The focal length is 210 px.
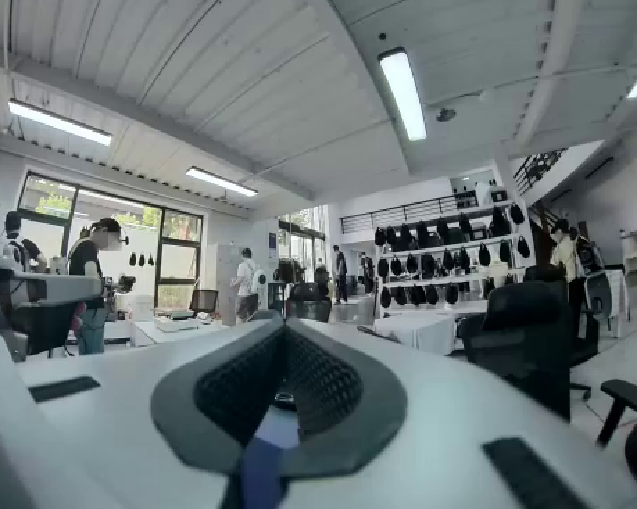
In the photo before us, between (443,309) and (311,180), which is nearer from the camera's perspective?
(443,309)

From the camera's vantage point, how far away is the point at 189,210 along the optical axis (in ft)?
13.083

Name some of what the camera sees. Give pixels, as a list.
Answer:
- blue table [261, 440]

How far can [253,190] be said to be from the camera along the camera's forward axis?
3.051m

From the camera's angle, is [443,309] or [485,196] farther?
[485,196]

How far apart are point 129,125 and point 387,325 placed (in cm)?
379.1

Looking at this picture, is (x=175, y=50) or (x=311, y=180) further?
(x=311, y=180)

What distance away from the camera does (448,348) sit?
2.051 meters

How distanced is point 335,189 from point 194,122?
2803 mm

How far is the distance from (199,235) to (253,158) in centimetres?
256.4

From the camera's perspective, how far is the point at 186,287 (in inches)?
159.59

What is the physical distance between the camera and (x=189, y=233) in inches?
161.29

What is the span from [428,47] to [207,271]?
4.765 metres

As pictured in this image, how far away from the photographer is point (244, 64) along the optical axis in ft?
4.047

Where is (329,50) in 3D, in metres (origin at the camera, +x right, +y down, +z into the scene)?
(0.146, -1.608, 1.214)

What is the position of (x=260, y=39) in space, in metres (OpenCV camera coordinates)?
(-0.389, -1.594, 1.031)

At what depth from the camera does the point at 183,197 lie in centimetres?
356.0

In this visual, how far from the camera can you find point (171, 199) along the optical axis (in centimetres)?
350.1
